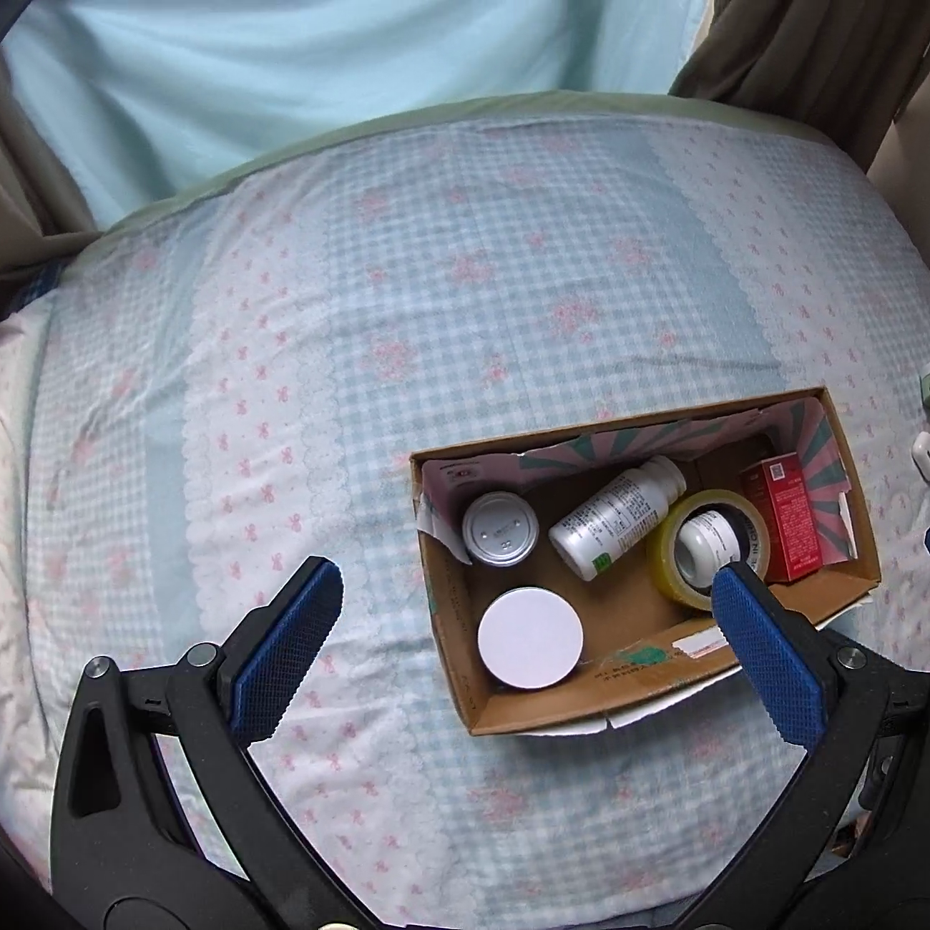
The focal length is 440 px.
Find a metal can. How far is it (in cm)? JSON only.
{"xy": [498, 528], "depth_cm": 29.9}
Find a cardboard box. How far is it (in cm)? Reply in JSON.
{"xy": [629, 660], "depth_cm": 27.3}
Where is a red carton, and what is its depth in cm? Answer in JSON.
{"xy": [772, 486], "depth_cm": 32.2}
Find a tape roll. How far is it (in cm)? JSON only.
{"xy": [669, 582], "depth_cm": 29.9}
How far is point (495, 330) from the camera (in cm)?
38.8
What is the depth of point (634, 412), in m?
0.38
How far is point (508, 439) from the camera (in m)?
0.26
